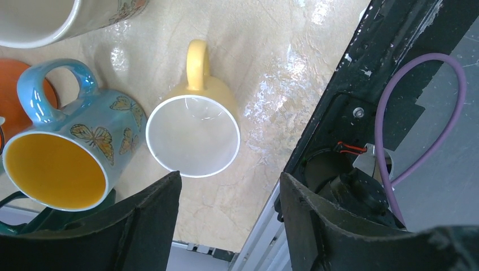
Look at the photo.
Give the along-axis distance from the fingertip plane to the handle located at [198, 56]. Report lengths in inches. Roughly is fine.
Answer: 3 inches.
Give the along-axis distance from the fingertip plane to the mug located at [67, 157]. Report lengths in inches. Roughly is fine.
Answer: 3 inches.
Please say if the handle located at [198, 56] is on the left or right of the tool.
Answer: Left.
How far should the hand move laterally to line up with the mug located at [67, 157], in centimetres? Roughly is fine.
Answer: Left 17 centimetres.
